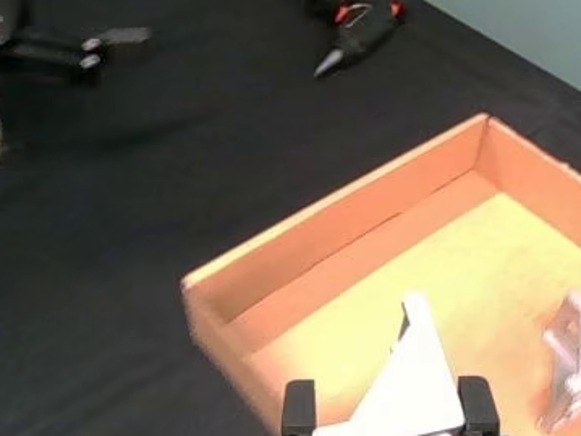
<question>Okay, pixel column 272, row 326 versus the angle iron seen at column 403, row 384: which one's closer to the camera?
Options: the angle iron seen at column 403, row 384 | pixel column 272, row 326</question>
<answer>the angle iron seen at column 403, row 384</answer>
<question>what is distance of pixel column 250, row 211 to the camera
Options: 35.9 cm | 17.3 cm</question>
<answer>35.9 cm</answer>
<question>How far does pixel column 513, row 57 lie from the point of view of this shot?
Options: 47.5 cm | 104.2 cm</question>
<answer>47.5 cm</answer>
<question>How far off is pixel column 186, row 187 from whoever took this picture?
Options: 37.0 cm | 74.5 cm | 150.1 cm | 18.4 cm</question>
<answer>37.0 cm</answer>
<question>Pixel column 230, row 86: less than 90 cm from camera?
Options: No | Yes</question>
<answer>Yes</answer>
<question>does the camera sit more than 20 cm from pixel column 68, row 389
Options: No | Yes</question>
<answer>Yes</answer>
